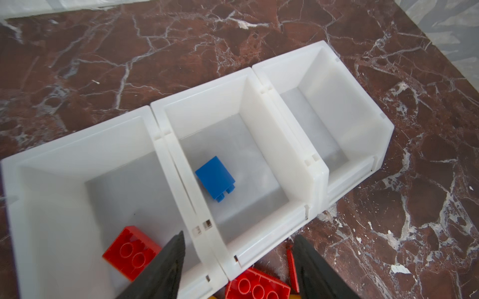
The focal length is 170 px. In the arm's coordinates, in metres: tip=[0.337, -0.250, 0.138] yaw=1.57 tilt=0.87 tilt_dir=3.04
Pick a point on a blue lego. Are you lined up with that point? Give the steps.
Blue lego: pixel (217, 180)
Where the gripper would land, going straight down: (224, 233)
Offset right in the picture ~ -0.012 m
Offset up in the picture ~ 0.054 m
Picture right, in the arm's axes = (cos(yaw), sin(yaw)) = (cos(1.57), sin(1.57)) = (0.001, 1.000)
Picture up, in the arm's axes = (-sin(yaw), cos(yaw)) = (-1.000, 0.001)
Move = offset right * picture right + offset up * picture up = -0.012 * (0.001, 1.000) + 0.054 * (-1.000, 0.001) = (-0.054, -0.012) m
New position = tip + move = (0.337, -0.250) + (-0.054, -0.012) = (0.283, -0.262) m
Length of the move = sqrt((-0.054)**2 + (-0.012)**2) = 0.055 m
Lined up (within 0.02 m)? 0.055 >= 0.02, so no
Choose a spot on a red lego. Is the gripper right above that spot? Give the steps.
Red lego: pixel (132, 251)
Where the gripper would land, going straight down: (224, 233)
Offset right in the picture ~ -0.096 m
Offset up in the picture ~ -0.014 m
Picture right, in the arm's axes = (cos(yaw), sin(yaw)) = (cos(1.57), sin(1.57)) = (0.001, 1.000)
Picture up, in the arm's axes = (-sin(yaw), cos(yaw)) = (-1.000, 0.001)
Move = offset right * picture right + offset up * picture up = -0.096 * (0.001, 1.000) + (-0.014) * (-1.000, 0.001) = (0.014, -0.096) m
New position = tip + move = (0.337, -0.250) + (0.014, -0.096) = (0.351, -0.346) m
Length of the move = sqrt(0.014**2 + (-0.096)**2) = 0.097 m
Lined up (within 0.02 m)? 0.097 >= 0.02, so no
